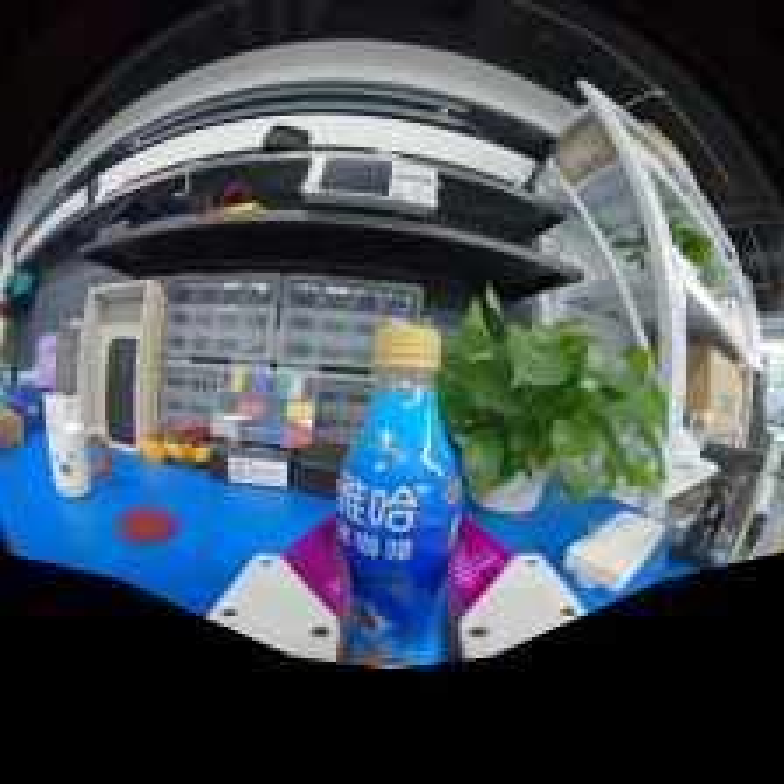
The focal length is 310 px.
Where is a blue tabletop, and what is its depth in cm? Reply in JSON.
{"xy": [211, 526], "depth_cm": 29.5}
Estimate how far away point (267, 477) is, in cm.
45.0
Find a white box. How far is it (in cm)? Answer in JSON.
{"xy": [617, 551], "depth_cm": 23.3}
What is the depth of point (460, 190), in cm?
60.1
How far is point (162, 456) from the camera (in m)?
0.45
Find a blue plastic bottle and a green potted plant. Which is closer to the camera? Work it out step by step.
Blue plastic bottle: at (397, 509), depth ≈ 9.3 cm
Green potted plant: at (533, 393), depth ≈ 32.4 cm
Depths: 9.3 < 32.4
Closer to the camera: blue plastic bottle
